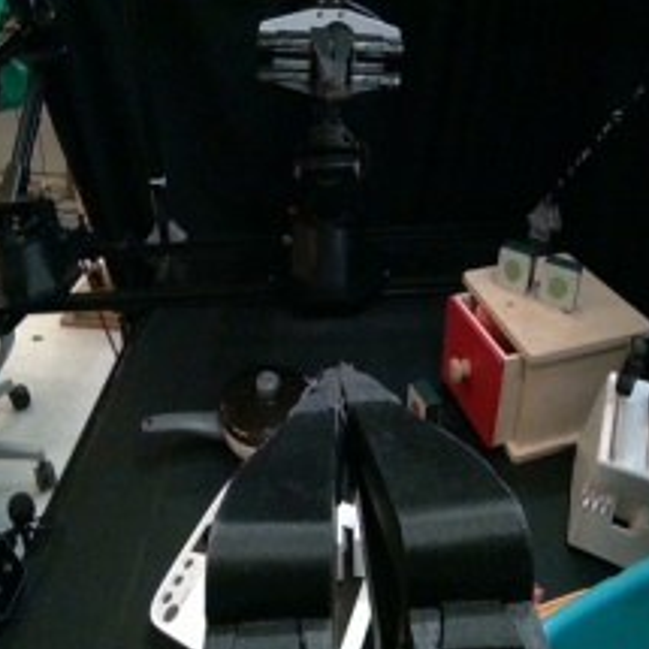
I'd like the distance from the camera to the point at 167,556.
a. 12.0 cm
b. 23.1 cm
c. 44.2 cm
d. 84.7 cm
c
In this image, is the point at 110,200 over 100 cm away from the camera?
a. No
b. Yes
a
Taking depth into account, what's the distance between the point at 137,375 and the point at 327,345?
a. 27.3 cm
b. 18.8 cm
a
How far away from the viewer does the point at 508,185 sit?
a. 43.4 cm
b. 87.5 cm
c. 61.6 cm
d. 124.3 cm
b
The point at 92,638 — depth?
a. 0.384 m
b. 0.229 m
a
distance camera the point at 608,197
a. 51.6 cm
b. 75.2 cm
b
